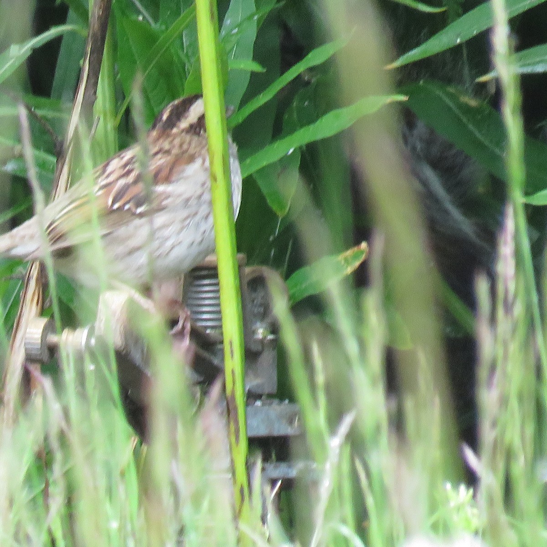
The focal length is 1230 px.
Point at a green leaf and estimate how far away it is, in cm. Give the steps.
Position in the image: (317, 131)
Edge pixels: (241, 169), (402, 95)
Size in the image = √((402 - 241)² + (169 - 95)²) = 177 px
Physical size ≈ 7.7 cm
Depth = focal length · physical size / size in the image = 1230 · 7.7 / 177 = 53.5 cm
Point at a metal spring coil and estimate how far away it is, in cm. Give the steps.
Position in the image: (203, 298)
Edge pixels: (197, 267), (210, 332)
Size in the image = √((210 - 197)² + (332 - 267)²) = 66 px
Physical size ≈ 3.0 cm
Depth = focal length · physical size / size in the image = 1230 · 3.0 / 66 = 55.9 cm
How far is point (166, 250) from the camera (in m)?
0.542
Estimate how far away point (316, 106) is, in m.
0.604
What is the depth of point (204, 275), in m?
0.560
